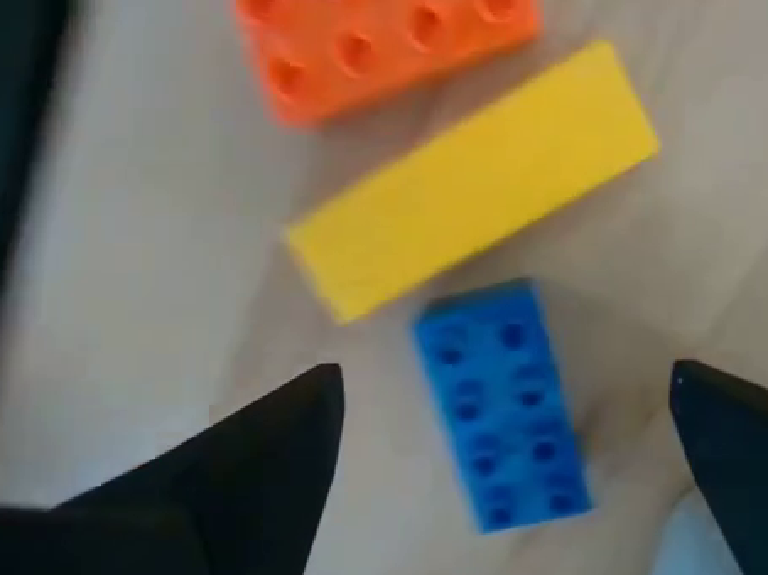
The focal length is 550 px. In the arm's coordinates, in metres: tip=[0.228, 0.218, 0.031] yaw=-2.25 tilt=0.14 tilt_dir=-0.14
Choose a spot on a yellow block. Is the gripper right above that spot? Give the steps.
Yellow block: at (562, 134)
Going straight down, the gripper lands at: (501, 362)
Error right in the image ≈ 0.010 m
Error up in the image ≈ 0.051 m
Image right, in the arm's axes = (cos(yaw), sin(yaw)) = (cos(-2.25), sin(-2.25)) = (-0.628, -0.778)
Image up, in the arm's axes = (-sin(yaw), cos(yaw)) = (0.778, -0.628)
Move = error right · image right + error up · image up = 0.010 · (-0.628, -0.778) + 0.051 · (0.778, -0.628) = (0.033, -0.040) m
Target = tip + move = (0.228, 0.218) + (0.033, -0.040) = (0.261, 0.178) m
Length of the move = √(0.033² + (-0.040)²) = 0.052 m
Lined up (within 0.02 m)? 0.052 ≥ 0.02, so no
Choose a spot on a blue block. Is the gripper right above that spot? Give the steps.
Blue block: at (480, 329)
Going straight down, the gripper lands at: (501, 362)
Error right in the image ≈ -0.005 m
Error up in the image ≈ 0.008 m
Image right, in the arm's axes = (cos(yaw), sin(yaw)) = (cos(-2.25), sin(-2.25)) = (-0.628, -0.778)
Image up, in the arm's axes = (-sin(yaw), cos(yaw)) = (0.778, -0.628)
Move = error right · image right + error up · image up = -0.005 · (-0.628, -0.778) + 0.008 · (0.778, -0.628) = (0.009, -0.001) m
Target = tip + move = (0.228, 0.218) + (0.009, -0.001) = (0.237, 0.217) m
Length of the move = √(0.009² + (-0.001)²) = 0.009 m
Lined up (within 0.02 m)? 0.009 < 0.02, so yes
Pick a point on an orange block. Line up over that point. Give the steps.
Orange block: at (345, 51)
Going straight down, the gripper lands at: (501, 362)
Error right in the image ≈ -0.033 m
Error up in the image ≈ 0.067 m
Image right, in the arm's axes = (cos(yaw), sin(yaw)) = (cos(-2.25), sin(-2.25)) = (-0.628, -0.778)
Image up, in the arm's axes = (-sin(yaw), cos(yaw)) = (0.778, -0.628)
Move = error right · image right + error up · image up = -0.033 · (-0.628, -0.778) + 0.067 · (0.778, -0.628) = (0.073, -0.016) m
Target = tip + move = (0.228, 0.218) + (0.073, -0.016) = (0.301, 0.202) m
Length of the move = √(0.073² + (-0.016)²) = 0.075 m
Lined up to begin with (within 0.02 m)? 0.075 ≥ 0.02, so no
